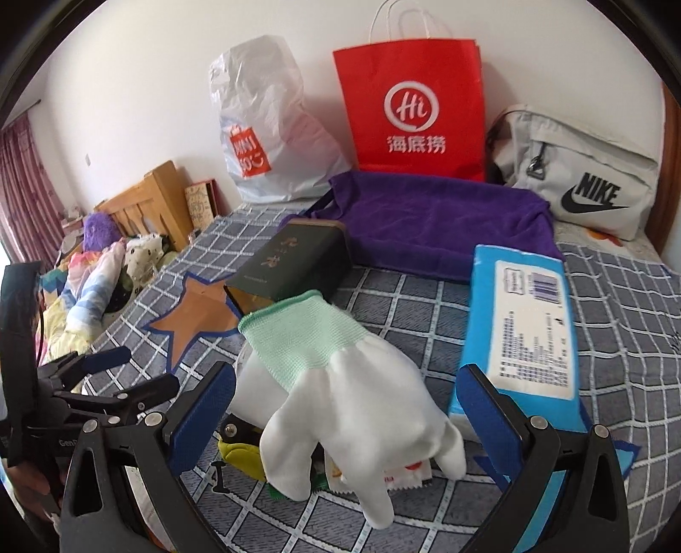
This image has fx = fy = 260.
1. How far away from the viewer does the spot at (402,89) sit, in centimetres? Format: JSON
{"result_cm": 31.0}
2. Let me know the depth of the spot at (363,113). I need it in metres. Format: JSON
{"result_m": 0.368}
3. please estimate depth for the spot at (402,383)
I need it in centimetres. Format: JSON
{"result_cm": 13.7}
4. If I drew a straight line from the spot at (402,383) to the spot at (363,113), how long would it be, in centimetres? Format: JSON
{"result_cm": 41.7}
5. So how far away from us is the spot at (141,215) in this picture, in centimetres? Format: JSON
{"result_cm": 98.0}
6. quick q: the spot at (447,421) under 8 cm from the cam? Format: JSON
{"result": false}
